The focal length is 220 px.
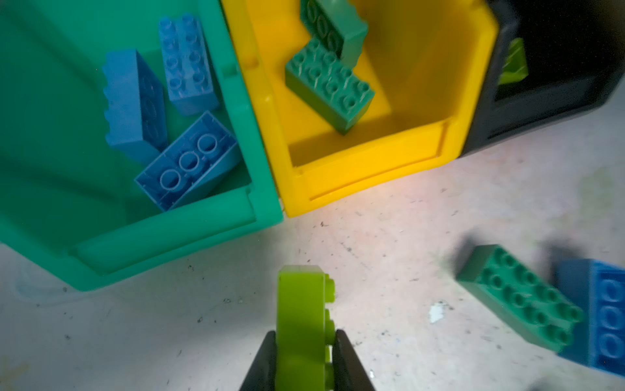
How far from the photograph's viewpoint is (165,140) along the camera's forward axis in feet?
0.537

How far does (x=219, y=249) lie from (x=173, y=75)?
0.400 feet

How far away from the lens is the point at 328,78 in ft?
0.529

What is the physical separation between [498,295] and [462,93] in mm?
122

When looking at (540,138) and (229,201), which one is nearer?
(229,201)

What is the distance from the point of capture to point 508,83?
0.605ft

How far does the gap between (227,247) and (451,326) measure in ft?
0.560

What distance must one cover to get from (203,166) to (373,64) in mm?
159

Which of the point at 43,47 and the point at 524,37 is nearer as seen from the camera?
the point at 43,47

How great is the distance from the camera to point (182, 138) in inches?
5.68

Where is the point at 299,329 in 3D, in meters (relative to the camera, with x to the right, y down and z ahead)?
(-0.002, 0.040, 0.081)

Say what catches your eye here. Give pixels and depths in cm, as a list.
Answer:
- green bin (169, 237): 12.1 cm
- bench (405, 220): 17.0 cm

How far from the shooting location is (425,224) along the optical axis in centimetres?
17.0

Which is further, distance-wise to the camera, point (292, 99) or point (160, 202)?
point (292, 99)

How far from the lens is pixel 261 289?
0.514 ft

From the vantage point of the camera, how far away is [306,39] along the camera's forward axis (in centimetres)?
19.0

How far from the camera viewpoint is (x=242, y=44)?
98mm

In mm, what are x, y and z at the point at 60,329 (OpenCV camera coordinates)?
(-166, 73, 148)
